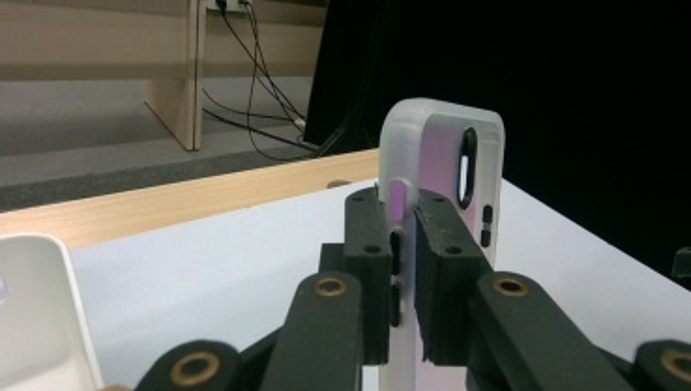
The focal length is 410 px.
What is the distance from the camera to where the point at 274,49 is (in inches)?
69.71

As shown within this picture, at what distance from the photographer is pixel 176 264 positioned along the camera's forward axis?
344 mm

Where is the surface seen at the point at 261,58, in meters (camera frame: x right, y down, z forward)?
(-0.357, -0.583, 1.737)

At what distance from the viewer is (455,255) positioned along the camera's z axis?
77 mm

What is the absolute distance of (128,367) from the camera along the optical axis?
0.852ft

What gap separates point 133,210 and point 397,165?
39.0 centimetres

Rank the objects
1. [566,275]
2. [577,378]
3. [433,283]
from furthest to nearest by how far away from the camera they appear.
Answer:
[566,275] > [433,283] > [577,378]

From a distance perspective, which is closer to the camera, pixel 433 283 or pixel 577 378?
pixel 577 378

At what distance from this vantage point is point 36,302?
0.231 meters

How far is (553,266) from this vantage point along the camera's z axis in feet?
1.505

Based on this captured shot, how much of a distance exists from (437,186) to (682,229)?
1087mm

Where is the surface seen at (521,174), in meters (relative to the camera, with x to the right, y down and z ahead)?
(0.527, -0.062, 1.193)

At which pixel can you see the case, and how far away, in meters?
(446, 146), 0.127 meters

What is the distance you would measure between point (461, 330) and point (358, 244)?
2.7 cm

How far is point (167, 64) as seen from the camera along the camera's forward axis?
1560 mm

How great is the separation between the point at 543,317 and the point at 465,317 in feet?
0.063

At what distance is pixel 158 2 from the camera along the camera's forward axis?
1415mm
